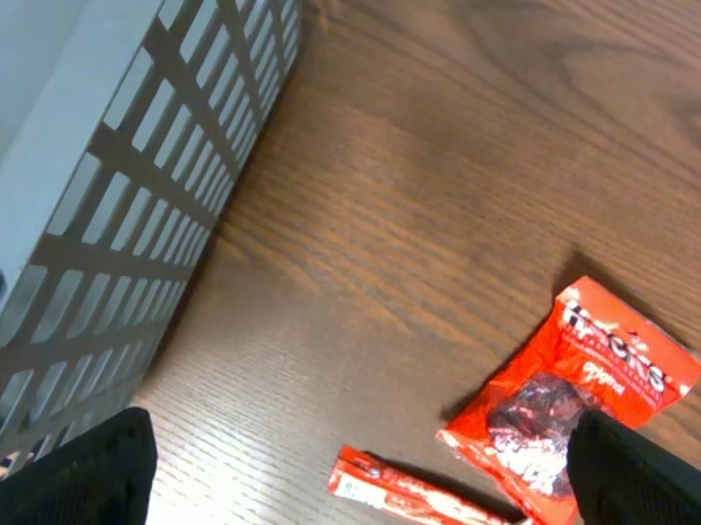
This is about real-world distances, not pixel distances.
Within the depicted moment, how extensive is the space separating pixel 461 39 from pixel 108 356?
34.1 centimetres

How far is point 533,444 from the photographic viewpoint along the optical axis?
1.123 feet

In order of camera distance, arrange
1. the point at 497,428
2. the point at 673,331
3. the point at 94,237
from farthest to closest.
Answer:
1. the point at 673,331
2. the point at 497,428
3. the point at 94,237

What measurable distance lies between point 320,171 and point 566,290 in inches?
7.91

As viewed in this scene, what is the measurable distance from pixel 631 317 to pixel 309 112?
0.28 m

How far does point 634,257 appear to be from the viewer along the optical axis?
0.39 meters

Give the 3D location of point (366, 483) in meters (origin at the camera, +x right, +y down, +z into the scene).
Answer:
(0.011, 0.156, 0.360)

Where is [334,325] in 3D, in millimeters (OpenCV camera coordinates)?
(-11, 46, 379)

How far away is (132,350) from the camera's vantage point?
281 millimetres

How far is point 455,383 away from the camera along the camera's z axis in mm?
375

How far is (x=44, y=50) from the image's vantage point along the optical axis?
1.260 feet

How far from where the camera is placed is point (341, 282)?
0.38 meters

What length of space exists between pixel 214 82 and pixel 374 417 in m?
0.26

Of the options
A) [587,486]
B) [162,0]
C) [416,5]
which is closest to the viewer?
[587,486]

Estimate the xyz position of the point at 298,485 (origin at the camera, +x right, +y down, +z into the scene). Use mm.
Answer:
(-37, 160, 367)

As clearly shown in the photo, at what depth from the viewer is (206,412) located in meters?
0.37

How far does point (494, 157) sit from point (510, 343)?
0.14 meters

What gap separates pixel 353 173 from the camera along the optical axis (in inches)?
15.37

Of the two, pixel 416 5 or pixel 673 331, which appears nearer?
pixel 673 331

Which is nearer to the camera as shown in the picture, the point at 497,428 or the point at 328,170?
the point at 497,428

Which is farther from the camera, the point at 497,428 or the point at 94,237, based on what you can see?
the point at 497,428

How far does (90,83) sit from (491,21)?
366mm

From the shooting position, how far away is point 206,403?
372 millimetres
